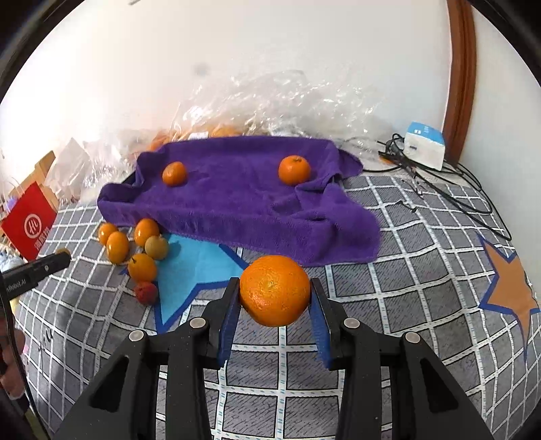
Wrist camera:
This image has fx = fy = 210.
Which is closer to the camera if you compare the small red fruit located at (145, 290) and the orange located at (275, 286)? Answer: The orange
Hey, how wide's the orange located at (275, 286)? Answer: 37 millimetres
